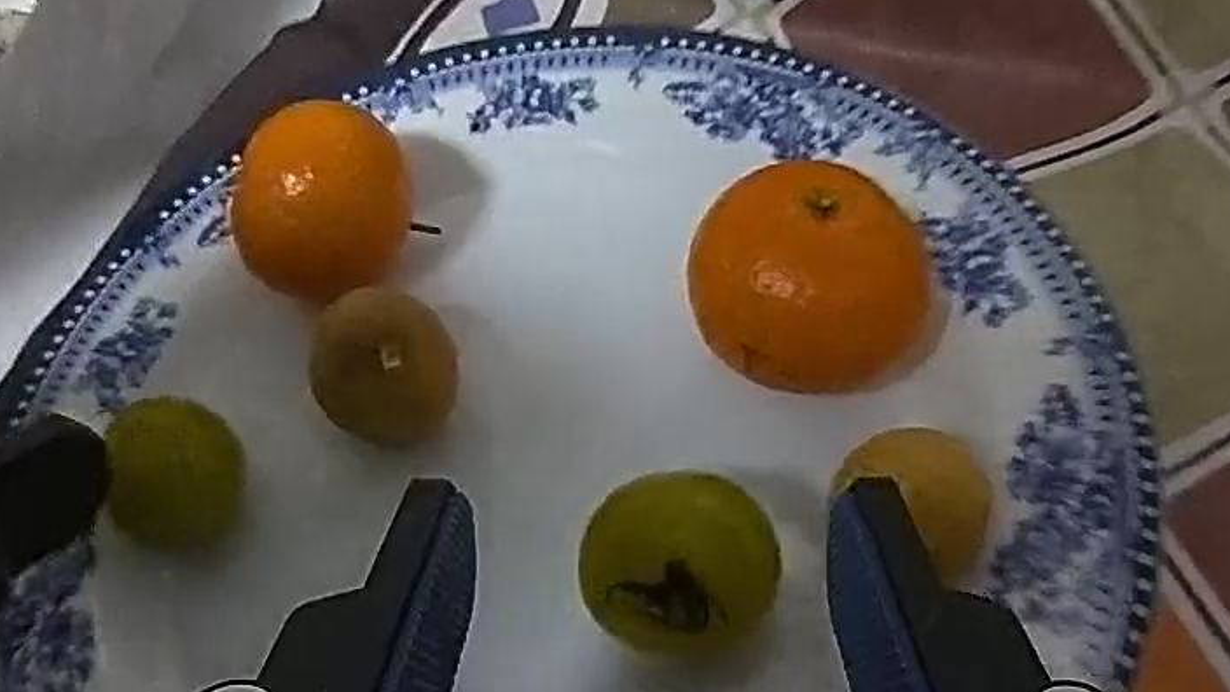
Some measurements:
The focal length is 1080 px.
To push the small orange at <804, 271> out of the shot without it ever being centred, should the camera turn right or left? Left.
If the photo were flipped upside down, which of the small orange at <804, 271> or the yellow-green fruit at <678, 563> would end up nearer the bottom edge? The small orange.
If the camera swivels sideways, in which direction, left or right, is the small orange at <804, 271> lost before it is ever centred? Left.
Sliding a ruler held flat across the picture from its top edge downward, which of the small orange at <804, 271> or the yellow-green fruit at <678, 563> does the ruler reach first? The small orange.
